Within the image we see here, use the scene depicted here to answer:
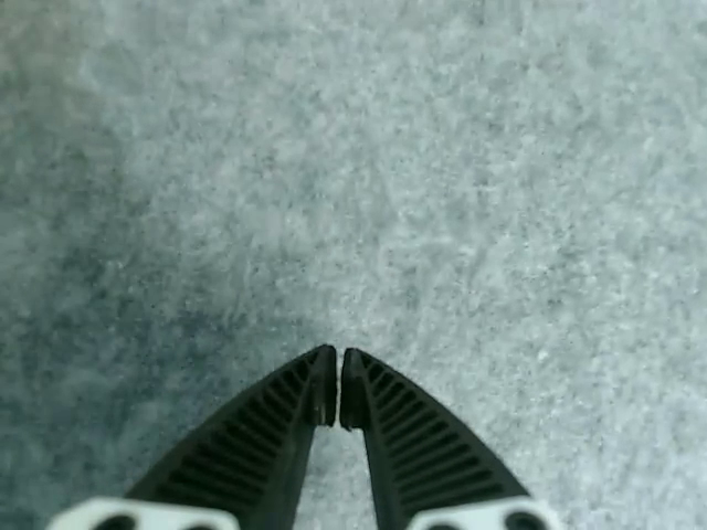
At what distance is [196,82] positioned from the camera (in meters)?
0.142

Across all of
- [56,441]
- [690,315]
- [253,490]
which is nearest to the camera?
[253,490]

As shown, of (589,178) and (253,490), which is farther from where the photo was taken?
(589,178)

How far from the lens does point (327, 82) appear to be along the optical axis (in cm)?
14.6

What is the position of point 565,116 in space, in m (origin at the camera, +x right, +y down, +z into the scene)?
(0.061, -0.045, 0.152)

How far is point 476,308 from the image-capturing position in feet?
0.467

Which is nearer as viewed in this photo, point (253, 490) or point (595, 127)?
point (253, 490)

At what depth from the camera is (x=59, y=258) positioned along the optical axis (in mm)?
131

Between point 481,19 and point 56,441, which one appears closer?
point 56,441

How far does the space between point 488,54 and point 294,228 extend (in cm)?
8.0

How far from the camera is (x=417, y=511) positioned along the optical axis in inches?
3.08

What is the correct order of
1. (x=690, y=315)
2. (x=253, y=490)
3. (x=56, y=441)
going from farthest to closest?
(x=690, y=315) → (x=56, y=441) → (x=253, y=490)

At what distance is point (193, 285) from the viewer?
0.134 m

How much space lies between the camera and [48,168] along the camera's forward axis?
13.4 cm

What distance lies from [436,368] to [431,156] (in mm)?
61

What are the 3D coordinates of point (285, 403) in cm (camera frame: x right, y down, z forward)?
(-1.7, 2.8, 10.3)

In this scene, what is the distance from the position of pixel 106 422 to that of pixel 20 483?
0.082 ft

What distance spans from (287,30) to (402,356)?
0.330ft

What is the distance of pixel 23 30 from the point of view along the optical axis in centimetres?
13.8

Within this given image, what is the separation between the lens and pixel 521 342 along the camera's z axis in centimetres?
14.2

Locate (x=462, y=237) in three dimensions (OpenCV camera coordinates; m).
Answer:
(0.028, -0.008, 0.145)

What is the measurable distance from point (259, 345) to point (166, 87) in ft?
0.252

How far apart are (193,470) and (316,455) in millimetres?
53
